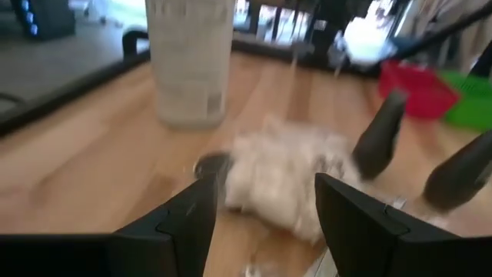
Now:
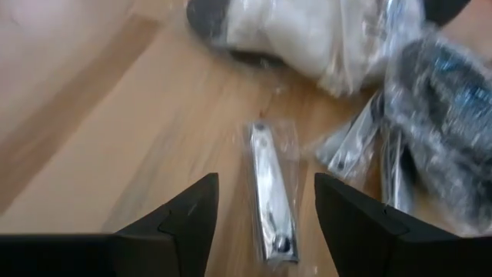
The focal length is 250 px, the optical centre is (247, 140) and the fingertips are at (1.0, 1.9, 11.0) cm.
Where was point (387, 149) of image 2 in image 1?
out of view
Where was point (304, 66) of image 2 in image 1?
[280, 223]
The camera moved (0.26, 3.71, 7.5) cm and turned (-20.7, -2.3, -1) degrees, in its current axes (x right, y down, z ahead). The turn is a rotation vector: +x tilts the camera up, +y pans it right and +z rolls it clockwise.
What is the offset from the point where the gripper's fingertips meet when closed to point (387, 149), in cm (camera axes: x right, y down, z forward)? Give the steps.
In image 1: out of view, so can't triangulate
Depth ≈ 14.7 cm
Right of the camera = (x − centre x) × depth / focal length = (387 − 247) × 14.7 / 250 = 8.2 cm
Down from the camera = (y − centre y) × depth / focal length = (149 − 140) × 14.7 / 250 = 0.5 cm
From the fingertips = (right, down, depth) − fingertips = (8.2, 0.5, 14.7) − (1.0, 1.9, 11.0) = (7.2, -1.4, 3.7) cm
Is that point where the fingertips would close? no
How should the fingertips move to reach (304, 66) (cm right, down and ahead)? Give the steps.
In image 1: (280, 223)
Lens distortion: small
Corrected for the turn = (280, 223) rotated by (20.7, 2.3, 1) degrees = (288, 131)
Shift in y = 131 − 66 = 65 px
Pixels from centre = 131 − 140 = -9 px
Depth = (focal length × move down − pixels from centre × move ahead) / shift = (250 × 3.71 − (-9) × 7.5) / 65 = (927.5 − (-67.5)) / 65 = 995 / 65 = 15.3 cm
Right of the camera = (x − centre x) × depth / focal length = (304 − 247) × 15.3 / 250 = 3.5 cm
Down from the camera = (y − centre y) × depth / focal length = (66 − 140) × 15.3 / 250 = -4.5 cm
From the fingertips = (right, down, depth) − fingertips = (3.5, -4.5, 15.3) − (1.0, 1.9, 11.0) = (2.5, -6.4, 4.3) cm
Is that point where the fingertips would close? no
